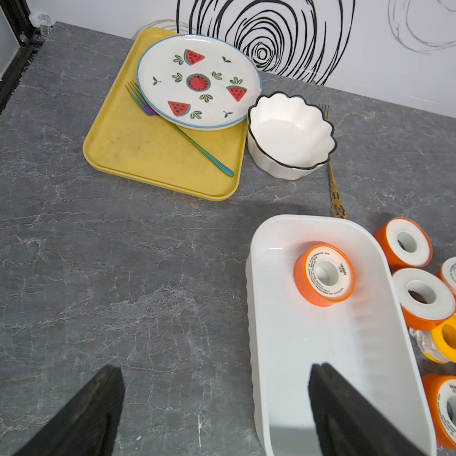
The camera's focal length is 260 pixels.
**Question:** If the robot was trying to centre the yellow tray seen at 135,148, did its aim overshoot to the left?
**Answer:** no

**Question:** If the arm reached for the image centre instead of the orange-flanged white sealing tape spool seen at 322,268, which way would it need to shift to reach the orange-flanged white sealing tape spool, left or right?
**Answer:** right

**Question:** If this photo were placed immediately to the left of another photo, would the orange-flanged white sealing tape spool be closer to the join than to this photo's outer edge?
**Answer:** yes

